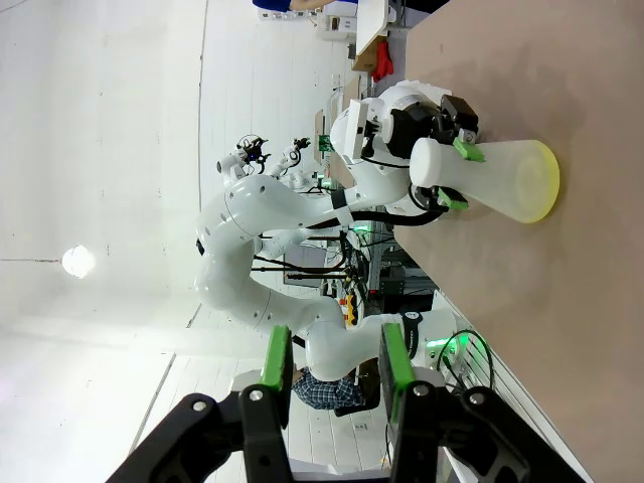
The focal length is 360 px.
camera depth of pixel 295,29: 411.8 cm.
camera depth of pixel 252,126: 448.8 cm.
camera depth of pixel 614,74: 24.7 cm.
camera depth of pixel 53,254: 445.3 cm.
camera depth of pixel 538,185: 36.8 cm.
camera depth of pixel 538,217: 39.0 cm.
